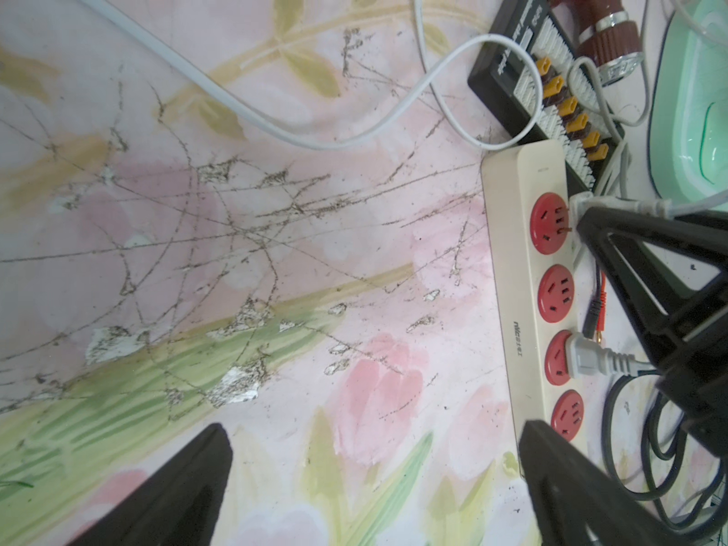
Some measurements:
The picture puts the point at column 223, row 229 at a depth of 140 millimetres.
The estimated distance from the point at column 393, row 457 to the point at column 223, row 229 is 160 millimetres.
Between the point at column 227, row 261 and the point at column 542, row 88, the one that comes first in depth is the point at column 227, row 261.
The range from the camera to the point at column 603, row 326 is 273 millimetres.
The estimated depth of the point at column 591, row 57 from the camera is 211 millimetres.
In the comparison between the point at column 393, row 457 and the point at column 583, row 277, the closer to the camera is the point at column 393, row 457.
